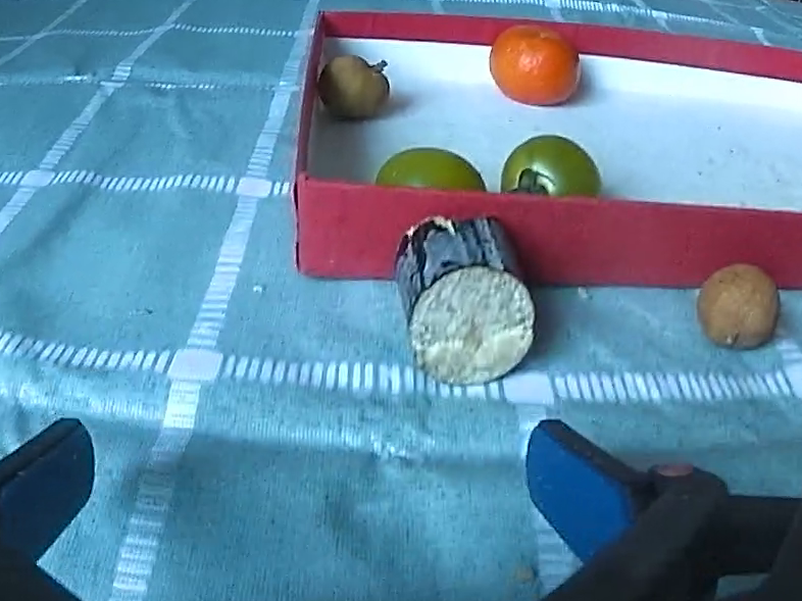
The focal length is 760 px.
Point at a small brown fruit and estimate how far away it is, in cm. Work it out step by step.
Pixel: (352, 86)
Edge pixels: (354, 54), (354, 120)
Span in pixels = 120 - 54 = 66 px
Physical span ~ 2.9 cm
Distance from the camera = focal length * physical span / span in pixels = 760 * 2.9 / 66 = 33.4 cm
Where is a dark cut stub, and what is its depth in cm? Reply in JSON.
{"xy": [467, 300], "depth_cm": 19.1}
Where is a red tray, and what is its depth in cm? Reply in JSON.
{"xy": [620, 239], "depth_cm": 21.9}
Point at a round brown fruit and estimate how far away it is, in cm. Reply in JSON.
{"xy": [738, 305], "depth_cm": 19.7}
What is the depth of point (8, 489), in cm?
10.6
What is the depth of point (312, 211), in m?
0.223
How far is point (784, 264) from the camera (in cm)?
22.2
